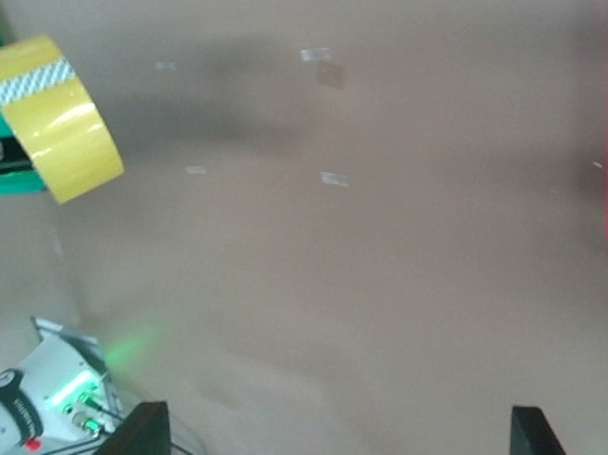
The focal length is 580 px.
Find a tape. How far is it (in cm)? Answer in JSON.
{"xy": [29, 78], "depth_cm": 35.4}
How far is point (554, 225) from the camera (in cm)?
52.1
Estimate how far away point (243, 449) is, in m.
0.948
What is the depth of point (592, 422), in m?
0.593
